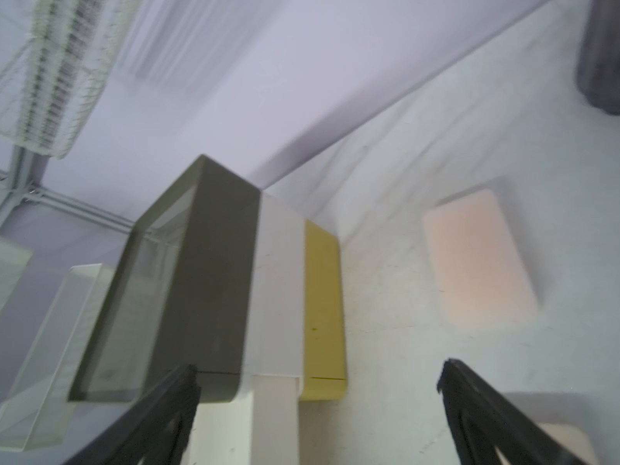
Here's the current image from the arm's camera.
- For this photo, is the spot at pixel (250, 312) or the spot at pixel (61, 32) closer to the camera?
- the spot at pixel (250, 312)
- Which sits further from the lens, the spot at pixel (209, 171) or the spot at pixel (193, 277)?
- the spot at pixel (209, 171)
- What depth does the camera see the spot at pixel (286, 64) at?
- 0.398 m
